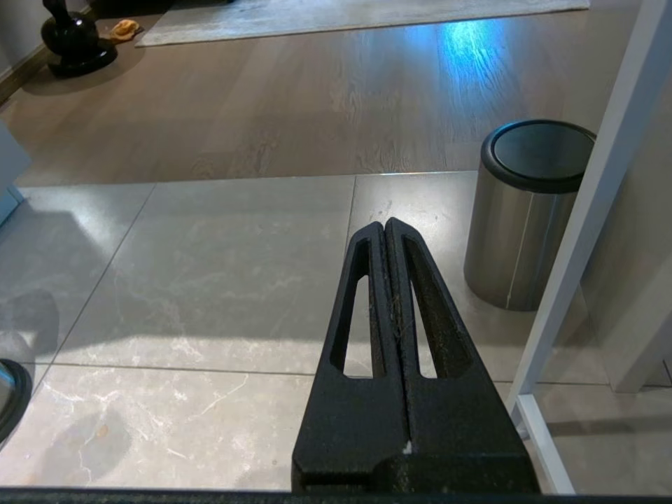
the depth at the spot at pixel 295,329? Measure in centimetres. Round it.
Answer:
Roughly 92 centimetres
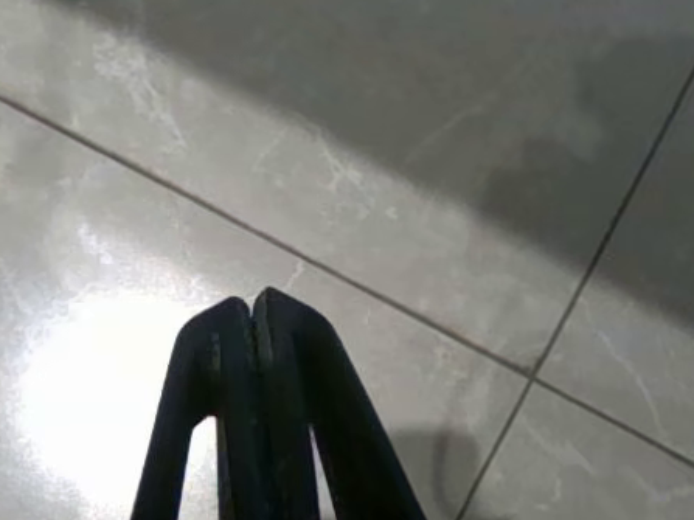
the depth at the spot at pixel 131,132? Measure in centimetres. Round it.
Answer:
Roughly 63 centimetres
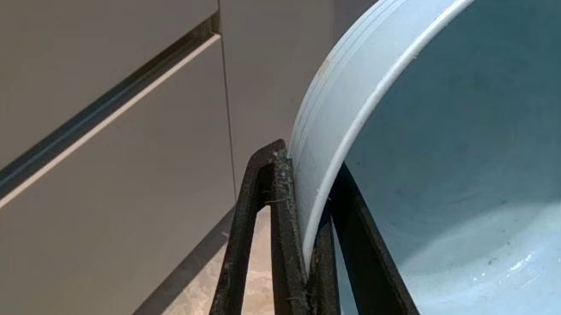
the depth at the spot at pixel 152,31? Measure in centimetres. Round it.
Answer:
Roughly 57 centimetres
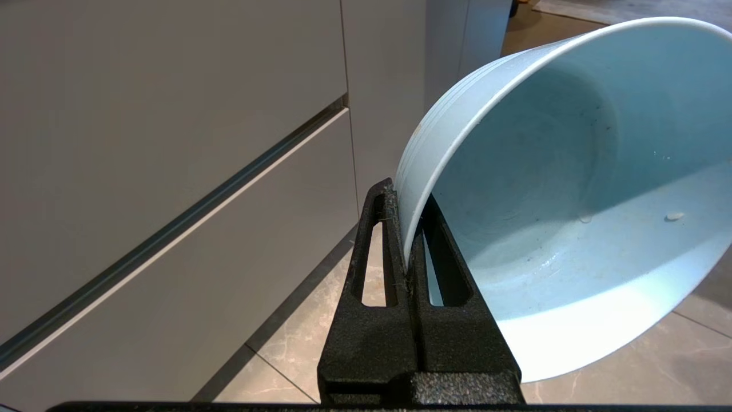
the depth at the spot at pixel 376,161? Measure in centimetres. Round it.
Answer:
Roughly 84 centimetres
